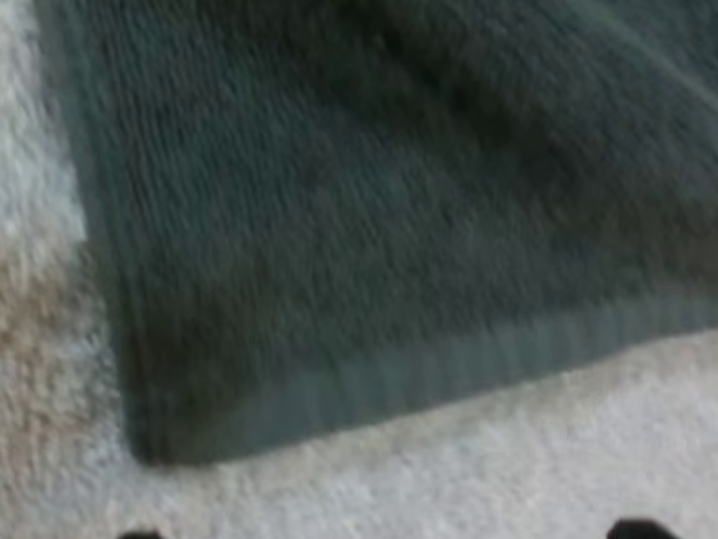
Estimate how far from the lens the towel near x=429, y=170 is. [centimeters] 19.5 centimeters
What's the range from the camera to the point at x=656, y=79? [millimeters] 221 millimeters
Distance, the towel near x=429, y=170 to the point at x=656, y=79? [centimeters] 6.1 centimeters
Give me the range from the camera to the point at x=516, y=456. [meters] 0.220 meters
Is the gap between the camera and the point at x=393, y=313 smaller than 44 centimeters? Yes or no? Yes
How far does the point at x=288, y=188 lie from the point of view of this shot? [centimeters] 17.8 centimeters
